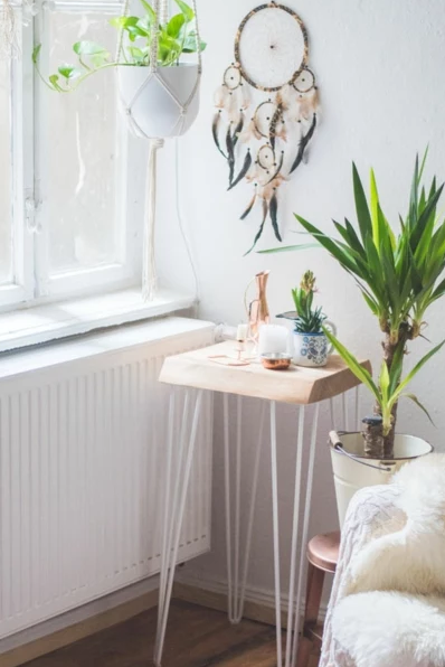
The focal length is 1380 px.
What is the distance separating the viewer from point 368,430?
10.4ft

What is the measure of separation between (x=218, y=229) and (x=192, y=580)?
102 cm

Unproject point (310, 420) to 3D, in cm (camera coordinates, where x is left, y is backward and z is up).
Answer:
(-24, -371, -23)

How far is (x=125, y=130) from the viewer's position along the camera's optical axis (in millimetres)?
3860

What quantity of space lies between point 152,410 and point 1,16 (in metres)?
1.06

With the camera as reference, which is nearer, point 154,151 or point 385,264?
point 385,264

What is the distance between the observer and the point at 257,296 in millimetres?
3508

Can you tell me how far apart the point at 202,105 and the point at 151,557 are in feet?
4.04

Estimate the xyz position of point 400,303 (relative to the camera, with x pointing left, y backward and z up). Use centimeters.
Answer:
(-40, -310, 7)

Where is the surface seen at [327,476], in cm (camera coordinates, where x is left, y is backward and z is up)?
(-28, -369, -38)

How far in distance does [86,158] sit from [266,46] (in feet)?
1.84

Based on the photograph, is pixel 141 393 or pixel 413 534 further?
pixel 141 393

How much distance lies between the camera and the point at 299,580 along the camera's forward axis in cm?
361

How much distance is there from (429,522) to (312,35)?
1.36m

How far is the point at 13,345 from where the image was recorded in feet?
10.8

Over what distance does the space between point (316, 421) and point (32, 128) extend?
1.03m

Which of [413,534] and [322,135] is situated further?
[322,135]

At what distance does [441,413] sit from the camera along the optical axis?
137 inches

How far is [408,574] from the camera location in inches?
112

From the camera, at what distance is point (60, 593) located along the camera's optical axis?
3386 millimetres

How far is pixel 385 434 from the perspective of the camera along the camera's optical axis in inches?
124
